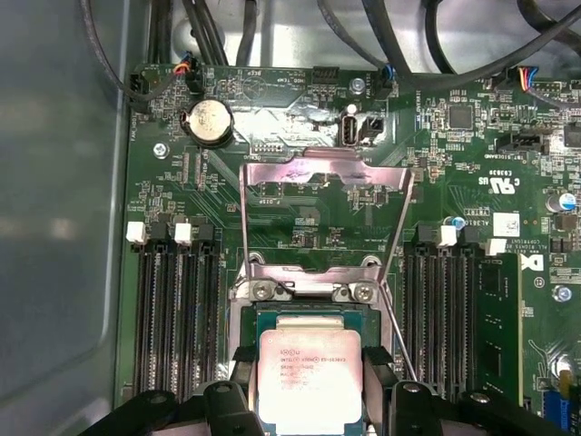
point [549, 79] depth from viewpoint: 18.1 centimeters
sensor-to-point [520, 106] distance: 18.0 centimeters
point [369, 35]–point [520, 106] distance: 8.6 centimeters
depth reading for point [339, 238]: 17.3 centimeters
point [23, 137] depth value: 10.8 centimeters
